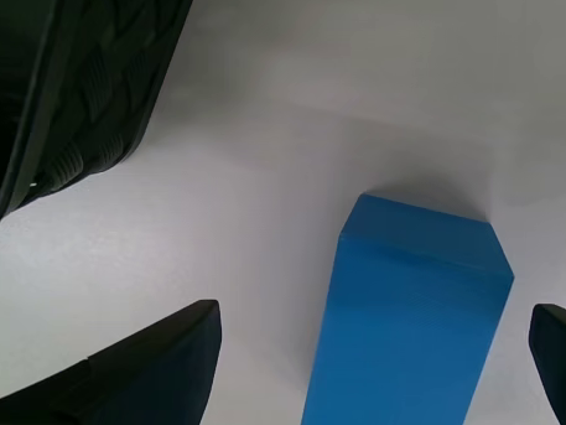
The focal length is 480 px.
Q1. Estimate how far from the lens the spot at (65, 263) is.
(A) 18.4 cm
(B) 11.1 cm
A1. A

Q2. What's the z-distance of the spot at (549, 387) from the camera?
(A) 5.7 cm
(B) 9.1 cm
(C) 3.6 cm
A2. B

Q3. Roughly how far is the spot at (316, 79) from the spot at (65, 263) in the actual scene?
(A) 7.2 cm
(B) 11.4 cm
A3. B

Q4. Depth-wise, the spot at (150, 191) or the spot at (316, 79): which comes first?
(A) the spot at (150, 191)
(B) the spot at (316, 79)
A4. B

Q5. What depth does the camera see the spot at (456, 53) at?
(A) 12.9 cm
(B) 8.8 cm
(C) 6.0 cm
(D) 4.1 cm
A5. A

